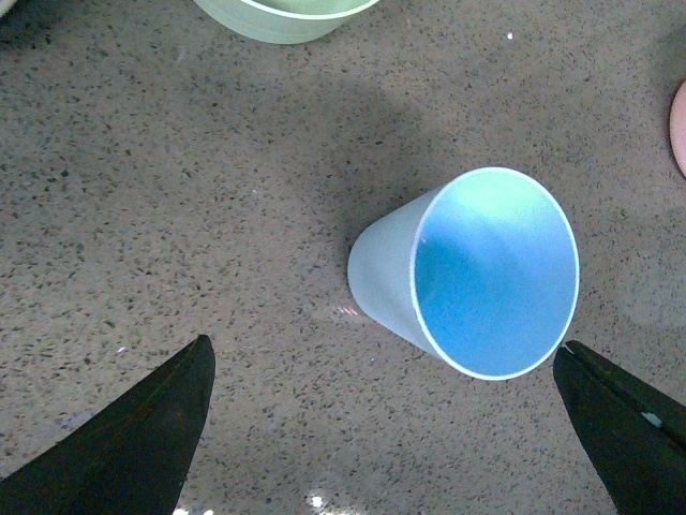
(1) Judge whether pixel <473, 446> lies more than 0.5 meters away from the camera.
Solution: No.
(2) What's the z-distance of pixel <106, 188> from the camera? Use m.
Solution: 0.178 meters.
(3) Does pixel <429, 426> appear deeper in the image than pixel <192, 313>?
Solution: Yes.
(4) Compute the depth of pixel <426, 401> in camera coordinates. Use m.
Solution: 0.234 meters.
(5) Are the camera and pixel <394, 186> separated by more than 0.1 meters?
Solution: Yes.
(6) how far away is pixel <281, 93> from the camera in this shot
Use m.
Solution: 0.209 meters.
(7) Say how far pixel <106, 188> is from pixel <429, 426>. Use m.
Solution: 0.198 meters.
